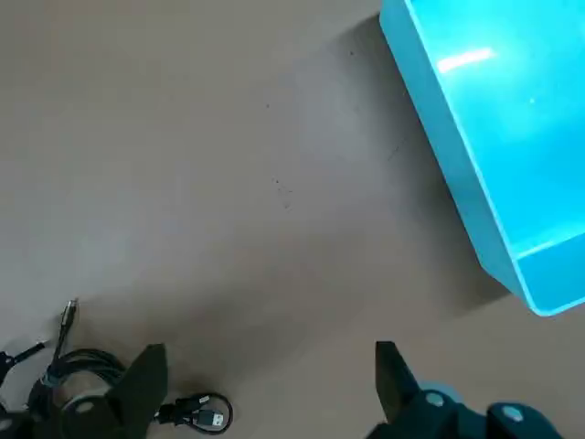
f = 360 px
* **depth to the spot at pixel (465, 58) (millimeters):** 362
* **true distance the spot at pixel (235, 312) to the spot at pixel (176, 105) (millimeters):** 240
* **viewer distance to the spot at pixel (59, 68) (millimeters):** 386
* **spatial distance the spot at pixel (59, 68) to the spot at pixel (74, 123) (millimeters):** 60
